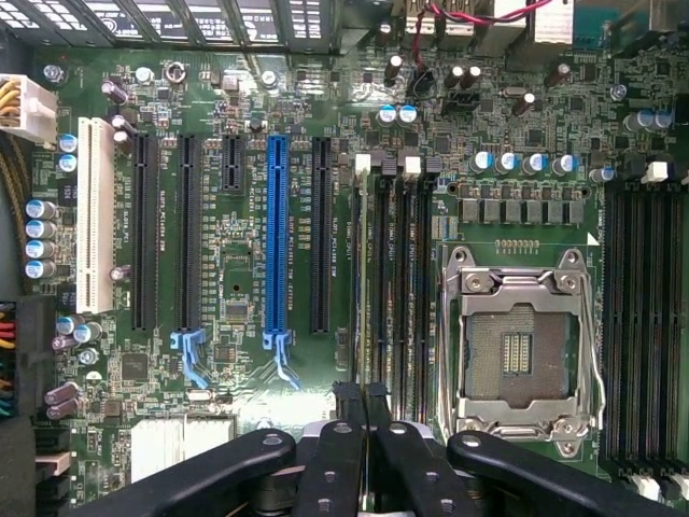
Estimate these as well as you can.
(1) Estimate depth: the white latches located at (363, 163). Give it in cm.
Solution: 18.5 cm
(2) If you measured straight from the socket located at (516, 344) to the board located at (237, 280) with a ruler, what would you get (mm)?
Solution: 137 mm
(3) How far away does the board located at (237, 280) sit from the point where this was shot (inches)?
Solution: 7.9 in
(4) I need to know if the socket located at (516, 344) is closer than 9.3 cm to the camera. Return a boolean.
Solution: False
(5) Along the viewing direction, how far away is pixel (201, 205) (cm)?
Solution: 20.0 cm
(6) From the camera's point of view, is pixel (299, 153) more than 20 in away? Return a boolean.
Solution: False
